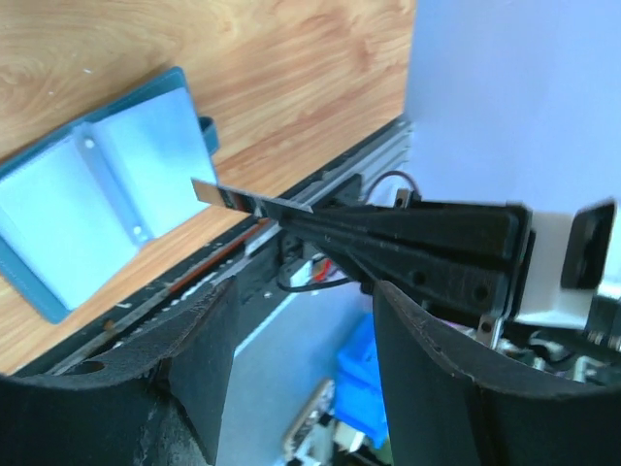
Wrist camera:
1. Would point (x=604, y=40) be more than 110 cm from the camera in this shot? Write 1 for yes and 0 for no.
0
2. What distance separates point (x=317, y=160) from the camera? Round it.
Approximately 50 cm.
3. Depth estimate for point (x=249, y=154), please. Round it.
Approximately 39 cm.
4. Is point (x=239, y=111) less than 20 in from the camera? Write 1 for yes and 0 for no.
1
